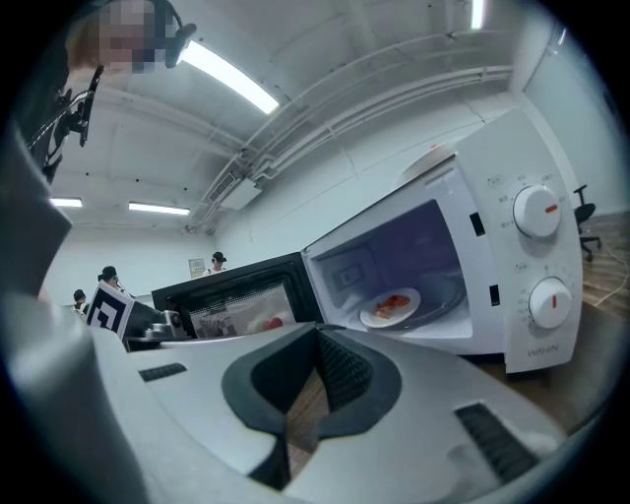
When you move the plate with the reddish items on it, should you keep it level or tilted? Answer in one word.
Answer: Level
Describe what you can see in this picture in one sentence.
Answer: A gripper is in front of an open white microwave with a plate of reddish food inside, in a white-walled room with ceiling lights and a few people in the background.
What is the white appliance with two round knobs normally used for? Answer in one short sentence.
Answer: It is used to heat or cook food.
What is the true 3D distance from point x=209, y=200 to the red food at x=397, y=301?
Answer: 383.6 cm
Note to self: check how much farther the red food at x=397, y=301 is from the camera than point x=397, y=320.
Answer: 6.6 cm
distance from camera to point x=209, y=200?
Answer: 284.6 cm
